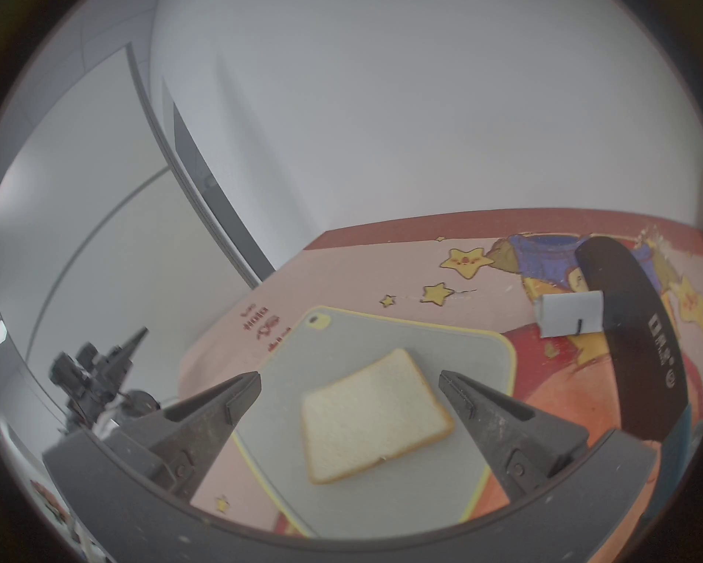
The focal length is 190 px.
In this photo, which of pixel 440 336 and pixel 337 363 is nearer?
pixel 440 336

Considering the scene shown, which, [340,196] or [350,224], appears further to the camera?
[350,224]

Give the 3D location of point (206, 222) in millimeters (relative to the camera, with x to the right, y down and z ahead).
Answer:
(-376, -152, 410)

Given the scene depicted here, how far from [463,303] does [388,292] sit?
9.8 cm

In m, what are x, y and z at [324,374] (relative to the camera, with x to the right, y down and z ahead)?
(-0.028, 0.096, 0.186)

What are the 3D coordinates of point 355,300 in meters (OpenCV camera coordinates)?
(0.005, 0.026, 0.270)

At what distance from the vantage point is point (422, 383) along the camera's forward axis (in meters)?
0.125

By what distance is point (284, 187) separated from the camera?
644 mm

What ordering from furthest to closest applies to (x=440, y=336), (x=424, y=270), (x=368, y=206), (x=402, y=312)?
(x=368, y=206) → (x=424, y=270) → (x=402, y=312) → (x=440, y=336)

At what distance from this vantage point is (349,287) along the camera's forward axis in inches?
11.92

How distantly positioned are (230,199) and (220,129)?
0.505m

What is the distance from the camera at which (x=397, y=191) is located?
0.404m

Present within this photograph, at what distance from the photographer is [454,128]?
24.6 cm

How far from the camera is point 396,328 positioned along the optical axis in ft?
0.643

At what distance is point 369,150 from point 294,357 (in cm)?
42.7

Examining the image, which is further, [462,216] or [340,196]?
[340,196]

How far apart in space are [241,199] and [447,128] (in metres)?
1.081

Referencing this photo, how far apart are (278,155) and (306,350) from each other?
628mm

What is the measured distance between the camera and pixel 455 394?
78mm

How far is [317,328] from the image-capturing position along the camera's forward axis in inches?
9.91

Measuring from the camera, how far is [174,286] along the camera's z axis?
0.391 m

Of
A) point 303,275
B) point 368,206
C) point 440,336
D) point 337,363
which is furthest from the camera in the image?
point 368,206

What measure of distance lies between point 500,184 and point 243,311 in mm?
600
